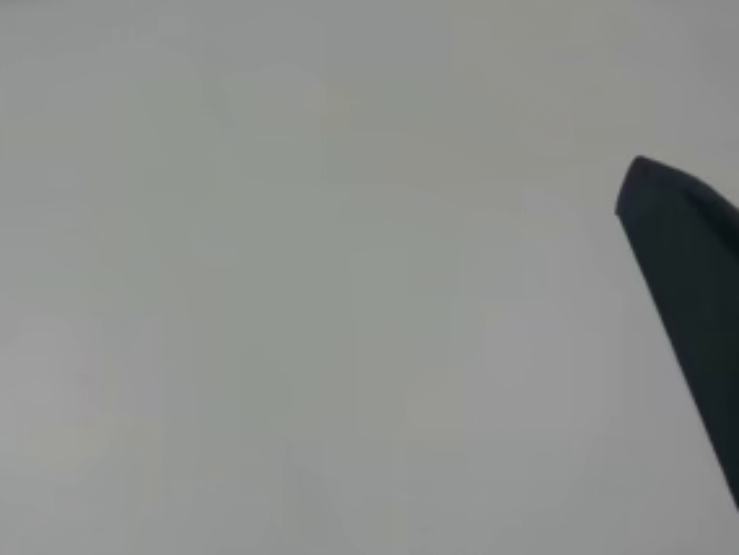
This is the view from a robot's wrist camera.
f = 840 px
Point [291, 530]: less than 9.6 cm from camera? no
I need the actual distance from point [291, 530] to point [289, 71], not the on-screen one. Roughly 22.5 cm in a straight line.
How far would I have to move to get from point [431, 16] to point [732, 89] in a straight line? Just about 14.0 cm.
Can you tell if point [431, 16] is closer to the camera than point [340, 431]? no
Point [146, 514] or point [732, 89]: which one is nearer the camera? Point [146, 514], it seems.
